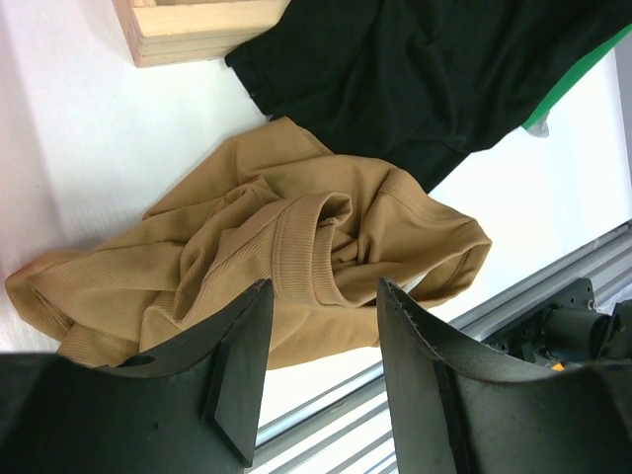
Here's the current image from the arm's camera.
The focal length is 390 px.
1. How much distance separates the camera from the point at x=336, y=59? Reply in plain English.
Around 0.297m.
2. Depth to the point at x=570, y=123, please. Reply in plain English.
0.501m or so.
3. Looking at this photo, what's the depth of the point at x=616, y=235? Reply in plain English.
That's 0.576m.
